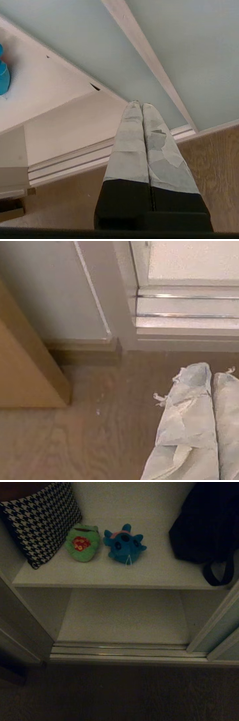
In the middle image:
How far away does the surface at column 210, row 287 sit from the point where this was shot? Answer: 79.2 cm
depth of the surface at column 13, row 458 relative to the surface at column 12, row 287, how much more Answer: 12.5 cm
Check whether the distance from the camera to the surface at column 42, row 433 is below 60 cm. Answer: no
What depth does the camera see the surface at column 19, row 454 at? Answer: 77.3 cm
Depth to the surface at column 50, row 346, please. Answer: 79.3 cm
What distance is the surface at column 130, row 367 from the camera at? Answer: 82.2 cm
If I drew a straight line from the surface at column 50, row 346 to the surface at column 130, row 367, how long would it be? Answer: 15.5 cm
